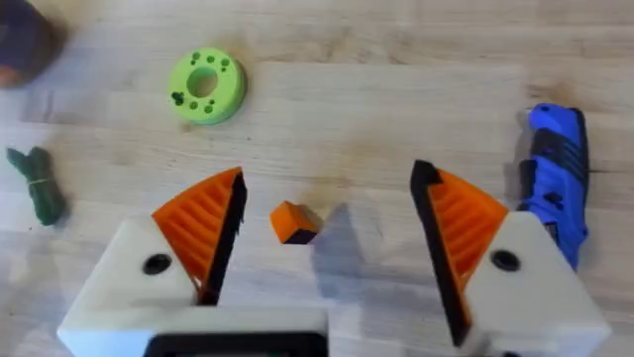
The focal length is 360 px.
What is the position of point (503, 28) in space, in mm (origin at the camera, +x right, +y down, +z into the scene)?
(192, -153, 383)

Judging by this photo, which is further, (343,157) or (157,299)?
(343,157)

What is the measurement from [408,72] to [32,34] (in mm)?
460

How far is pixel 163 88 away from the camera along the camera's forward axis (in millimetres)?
441

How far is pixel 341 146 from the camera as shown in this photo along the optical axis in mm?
387

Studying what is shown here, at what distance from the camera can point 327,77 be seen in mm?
406

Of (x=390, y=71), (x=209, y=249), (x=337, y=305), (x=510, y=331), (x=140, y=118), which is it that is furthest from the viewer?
(x=140, y=118)

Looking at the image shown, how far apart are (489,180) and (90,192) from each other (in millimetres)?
444

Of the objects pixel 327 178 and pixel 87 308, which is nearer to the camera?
pixel 87 308

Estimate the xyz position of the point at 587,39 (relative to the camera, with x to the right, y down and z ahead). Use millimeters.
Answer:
(268, -135, 365)

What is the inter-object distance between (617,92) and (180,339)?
426mm

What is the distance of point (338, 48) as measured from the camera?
0.412m

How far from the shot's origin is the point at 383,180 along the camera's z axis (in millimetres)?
371

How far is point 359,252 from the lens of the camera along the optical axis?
1.182 feet

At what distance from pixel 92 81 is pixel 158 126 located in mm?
119

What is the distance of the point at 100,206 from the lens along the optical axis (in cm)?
42.3

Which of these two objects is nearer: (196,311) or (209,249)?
(196,311)

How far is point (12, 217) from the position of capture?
0.442 metres

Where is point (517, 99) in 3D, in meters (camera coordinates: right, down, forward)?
(0.197, -0.074, 0.364)

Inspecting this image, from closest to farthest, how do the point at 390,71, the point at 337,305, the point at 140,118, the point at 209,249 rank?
the point at 209,249 → the point at 337,305 → the point at 390,71 → the point at 140,118

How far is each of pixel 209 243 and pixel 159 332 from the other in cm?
5.0

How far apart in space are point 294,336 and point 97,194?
1.351ft

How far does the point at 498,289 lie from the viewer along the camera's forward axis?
0.128 m
